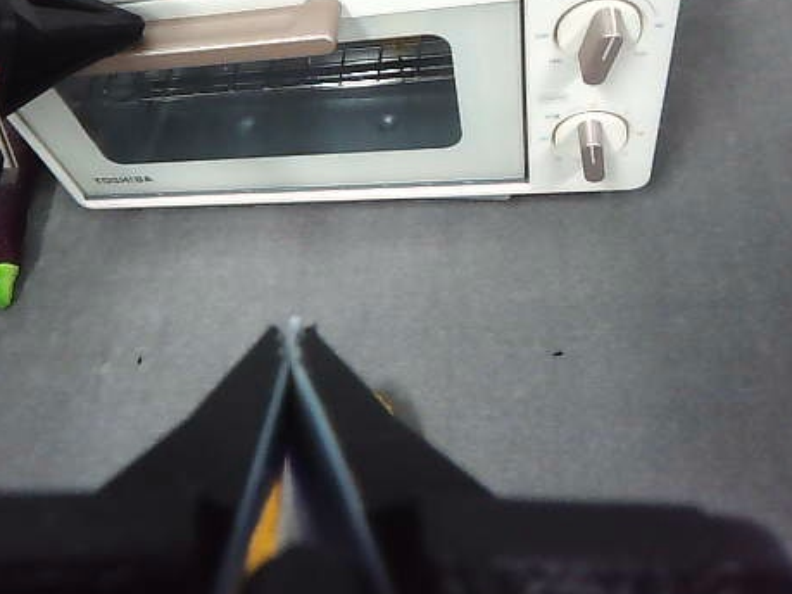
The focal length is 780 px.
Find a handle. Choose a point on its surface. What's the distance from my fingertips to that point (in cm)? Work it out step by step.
Where the fingertips would meet: at (296, 342), depth ≈ 13.4 cm
Handle: at (240, 35), depth ≈ 35.2 cm
Ahead = object depth - fingertip depth = 35.2 - 13.4 = 21.8 cm
Right of the fingertips ≈ -2.5 cm
Down from the fingertips ≈ -9.7 cm
Straight-line distance = sqrt(ahead^2 + right^2 + down^2) = sqrt(21.8^2 + (-2.5)^2 + (-9.7)^2) = 24.0 cm
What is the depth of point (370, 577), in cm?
7.3
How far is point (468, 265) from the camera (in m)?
0.470
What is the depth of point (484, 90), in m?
0.395
